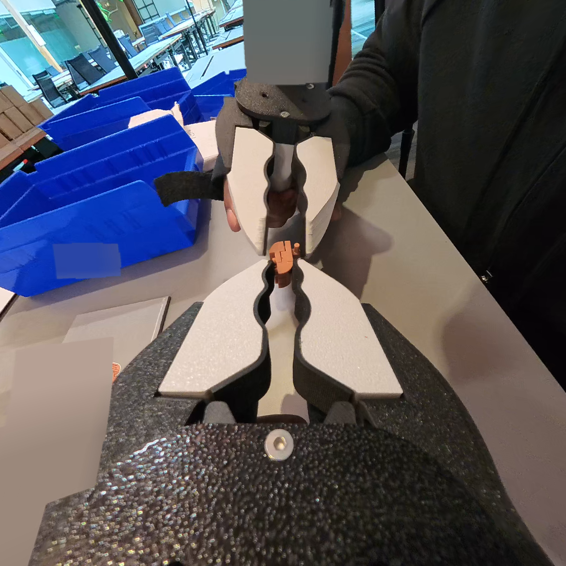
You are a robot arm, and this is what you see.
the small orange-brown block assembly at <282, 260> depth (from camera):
14 cm.
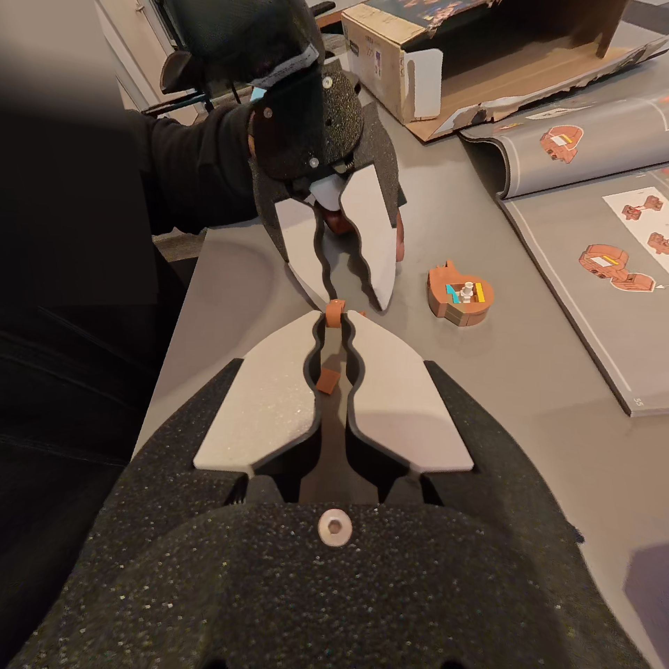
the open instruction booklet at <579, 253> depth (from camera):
20 cm.
